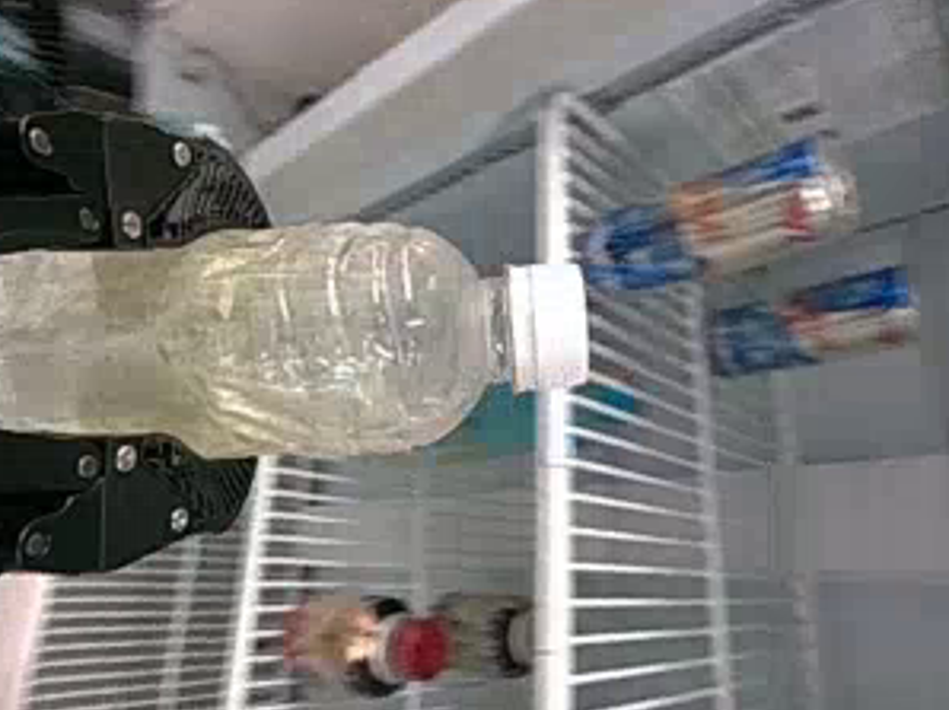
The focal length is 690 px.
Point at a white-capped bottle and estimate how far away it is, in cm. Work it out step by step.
Location: (316, 339)
Endpoints: (243, 230), (249, 452)
Size in the image = sqrt((249 - 243)^2 + (452 - 230)^2) = 222 px
Physical size: about 4.9 cm
Distance from the camera = focal length * physical size / size in the image = 690 * 4.9 / 222 = 15.2 cm
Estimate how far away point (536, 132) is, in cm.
46.5
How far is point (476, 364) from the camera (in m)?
0.155
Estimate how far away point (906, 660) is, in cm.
51.0
